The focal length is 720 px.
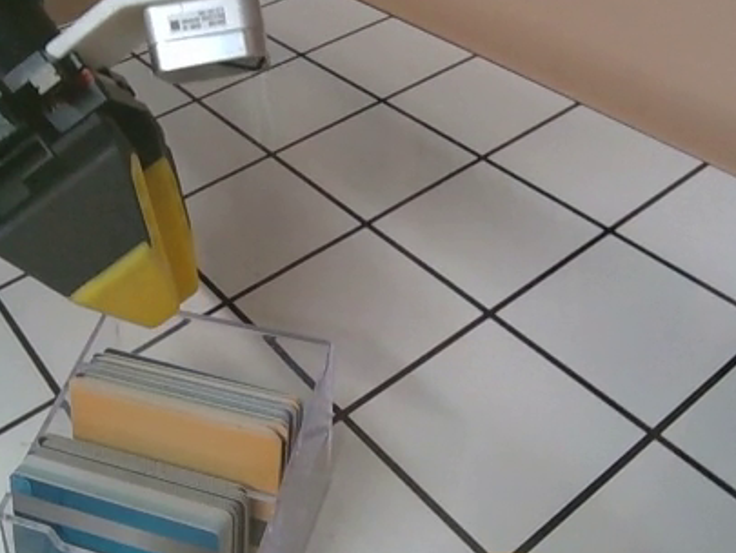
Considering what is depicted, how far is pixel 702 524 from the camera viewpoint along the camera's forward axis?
29.5 centimetres

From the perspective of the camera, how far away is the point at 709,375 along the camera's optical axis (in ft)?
1.151

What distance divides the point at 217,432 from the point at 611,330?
0.217 meters

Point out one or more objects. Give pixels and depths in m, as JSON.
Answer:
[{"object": "credit cards", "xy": [182, 417], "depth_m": 0.255}]

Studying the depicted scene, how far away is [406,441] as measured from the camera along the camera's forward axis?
325mm

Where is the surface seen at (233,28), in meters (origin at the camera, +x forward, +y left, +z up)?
(0.257, 0.048, 0.087)

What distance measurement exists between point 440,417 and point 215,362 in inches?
4.58

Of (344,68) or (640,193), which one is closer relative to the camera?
(640,193)

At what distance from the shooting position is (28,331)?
14.85 inches

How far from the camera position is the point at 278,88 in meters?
0.560

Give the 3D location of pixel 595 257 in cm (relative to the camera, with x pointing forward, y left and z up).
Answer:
(41.4, -12.7, 1.0)

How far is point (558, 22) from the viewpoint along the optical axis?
1.771 feet

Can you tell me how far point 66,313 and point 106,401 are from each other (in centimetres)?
14.8

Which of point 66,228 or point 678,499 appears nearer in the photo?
point 66,228

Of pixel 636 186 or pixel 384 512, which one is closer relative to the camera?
pixel 384 512

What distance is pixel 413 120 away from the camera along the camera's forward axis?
52.2cm

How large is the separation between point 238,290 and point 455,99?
0.238 m

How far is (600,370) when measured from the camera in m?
0.354
